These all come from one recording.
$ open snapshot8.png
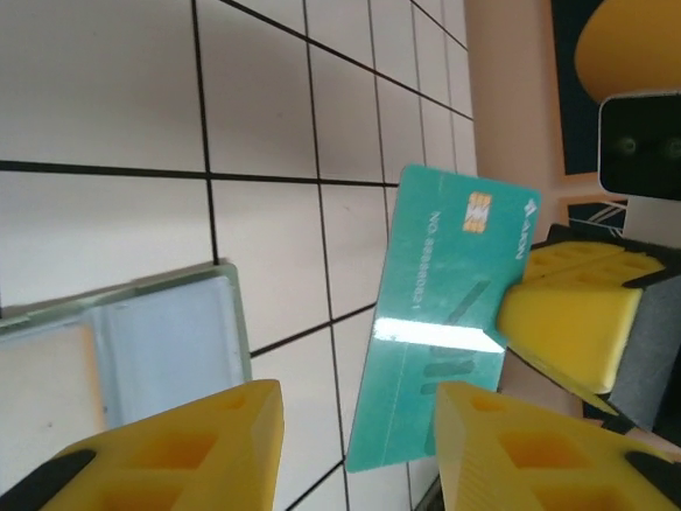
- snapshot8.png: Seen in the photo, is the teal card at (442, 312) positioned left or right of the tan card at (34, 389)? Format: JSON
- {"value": "right"}
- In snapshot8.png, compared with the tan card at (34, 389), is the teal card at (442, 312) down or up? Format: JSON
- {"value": "up"}
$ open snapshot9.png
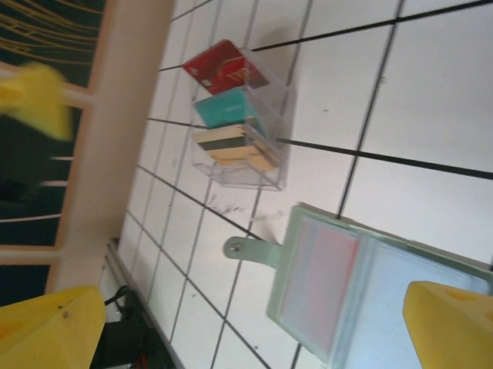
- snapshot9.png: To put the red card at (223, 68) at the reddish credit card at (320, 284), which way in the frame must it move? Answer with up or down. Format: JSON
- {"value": "down"}
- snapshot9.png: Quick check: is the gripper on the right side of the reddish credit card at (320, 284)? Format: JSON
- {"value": false}
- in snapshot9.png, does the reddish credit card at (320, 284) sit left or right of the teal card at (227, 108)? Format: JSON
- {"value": "right"}
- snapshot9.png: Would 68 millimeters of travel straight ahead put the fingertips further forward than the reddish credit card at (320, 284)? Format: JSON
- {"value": false}
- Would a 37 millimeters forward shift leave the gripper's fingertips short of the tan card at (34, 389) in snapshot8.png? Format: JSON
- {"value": true}
